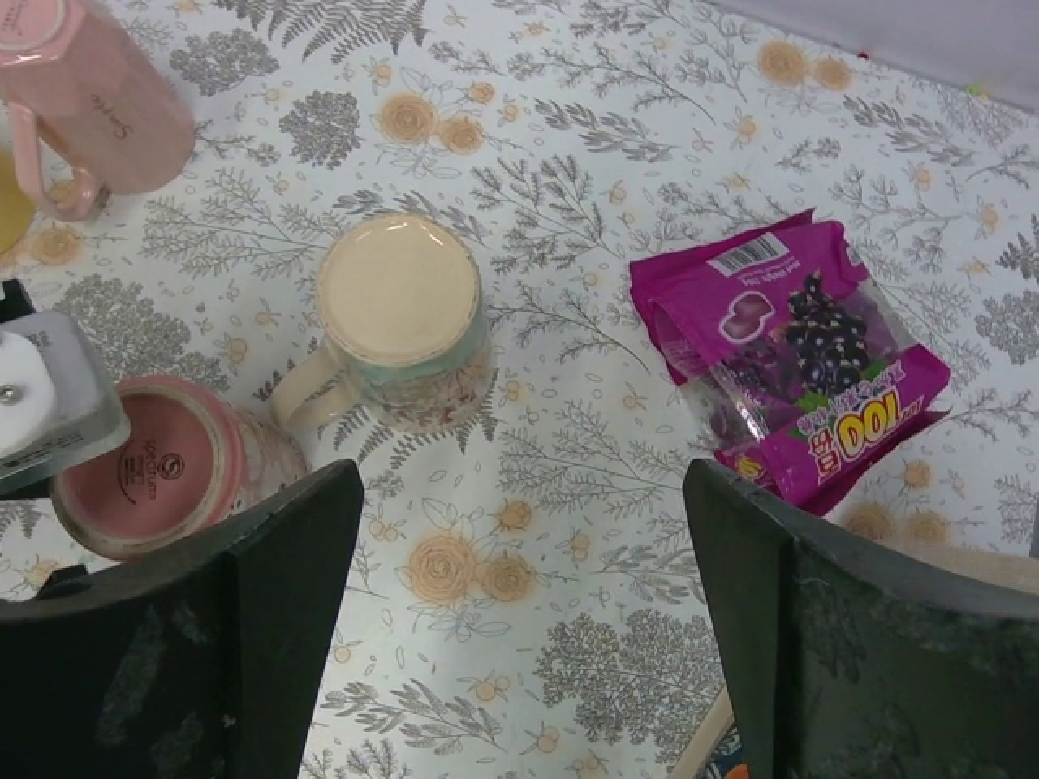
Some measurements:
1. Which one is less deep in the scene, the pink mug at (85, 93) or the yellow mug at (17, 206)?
pink mug
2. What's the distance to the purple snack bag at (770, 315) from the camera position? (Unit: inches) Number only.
14.4
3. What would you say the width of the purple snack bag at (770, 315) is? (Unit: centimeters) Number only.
16.2
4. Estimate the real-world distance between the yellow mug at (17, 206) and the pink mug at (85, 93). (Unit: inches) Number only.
4.5
